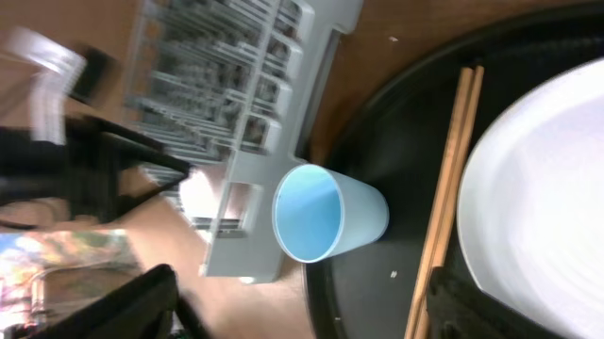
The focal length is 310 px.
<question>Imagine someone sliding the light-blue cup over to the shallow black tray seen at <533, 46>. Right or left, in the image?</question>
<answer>Right</answer>
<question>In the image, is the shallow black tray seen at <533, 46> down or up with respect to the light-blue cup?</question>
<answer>Up</answer>
